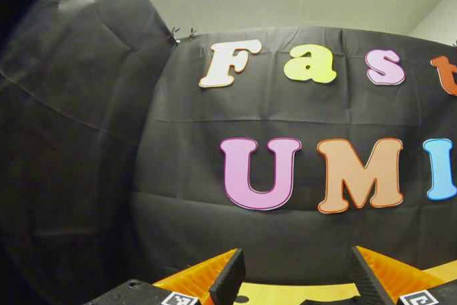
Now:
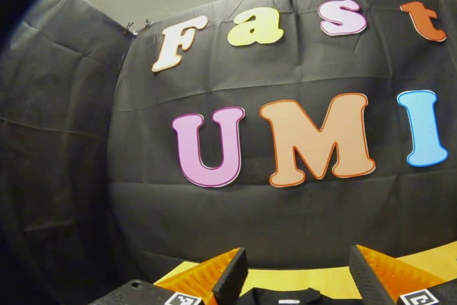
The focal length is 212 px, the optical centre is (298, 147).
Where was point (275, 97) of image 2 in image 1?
[329, 135]
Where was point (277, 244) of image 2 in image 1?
[315, 263]
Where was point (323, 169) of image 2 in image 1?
[363, 199]
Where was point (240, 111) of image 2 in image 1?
[297, 143]
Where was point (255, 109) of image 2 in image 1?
[310, 143]
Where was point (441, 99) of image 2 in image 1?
[455, 146]
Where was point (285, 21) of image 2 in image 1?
[337, 63]
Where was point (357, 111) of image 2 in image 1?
[394, 154]
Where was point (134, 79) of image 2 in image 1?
[173, 89]
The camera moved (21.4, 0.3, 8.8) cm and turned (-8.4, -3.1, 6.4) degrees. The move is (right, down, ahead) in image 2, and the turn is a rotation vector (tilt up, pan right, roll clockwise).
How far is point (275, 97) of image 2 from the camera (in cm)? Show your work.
Same point in image 1: (329, 135)
Lens distortion: too large to triangulate
Depth ~ 67.0 cm
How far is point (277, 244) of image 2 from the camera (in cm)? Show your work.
Same point in image 1: (315, 263)
Lens distortion: too large to triangulate
Depth ~ 62.6 cm
